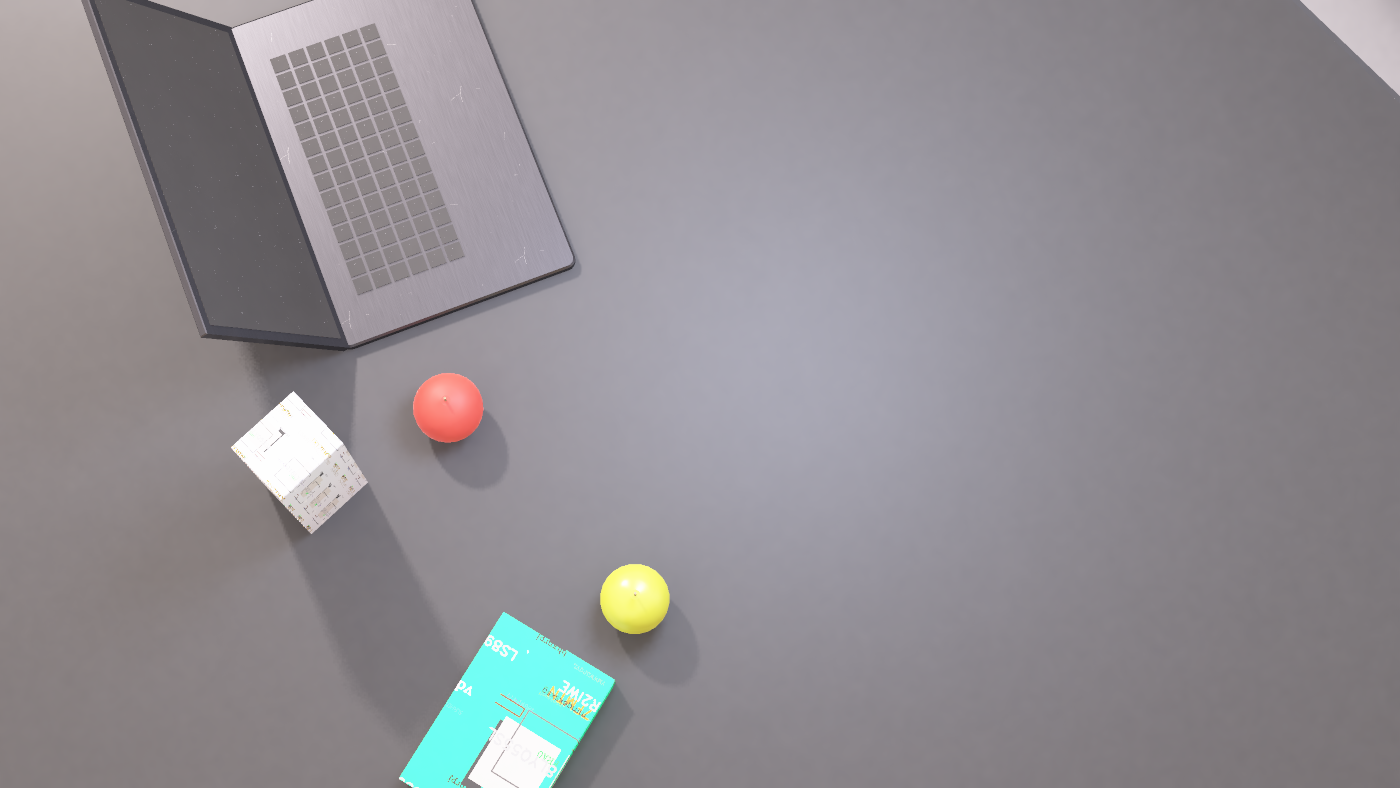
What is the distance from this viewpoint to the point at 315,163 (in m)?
2.01

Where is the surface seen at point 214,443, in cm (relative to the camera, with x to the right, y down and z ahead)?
(-46.8, 4.8, 195.7)

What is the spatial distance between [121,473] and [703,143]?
0.66 meters

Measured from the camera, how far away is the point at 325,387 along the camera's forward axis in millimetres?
1974

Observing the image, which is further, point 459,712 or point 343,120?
point 343,120

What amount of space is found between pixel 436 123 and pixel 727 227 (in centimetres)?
30.9

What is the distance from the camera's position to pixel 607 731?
1908 mm

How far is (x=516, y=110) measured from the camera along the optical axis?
203.7cm

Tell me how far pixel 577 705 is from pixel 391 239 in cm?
49.3

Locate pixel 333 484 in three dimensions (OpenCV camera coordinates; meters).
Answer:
(-0.336, 0.083, 1.861)

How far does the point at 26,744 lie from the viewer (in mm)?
1885

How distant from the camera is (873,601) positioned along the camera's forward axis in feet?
6.39

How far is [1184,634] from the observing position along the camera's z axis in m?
1.95

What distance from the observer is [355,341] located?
197.4 centimetres

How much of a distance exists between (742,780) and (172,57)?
868 mm

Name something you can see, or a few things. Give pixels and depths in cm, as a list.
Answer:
- laptop [330, 165]: 201.3 cm

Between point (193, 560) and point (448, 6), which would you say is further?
point (448, 6)

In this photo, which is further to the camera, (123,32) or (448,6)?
(448,6)
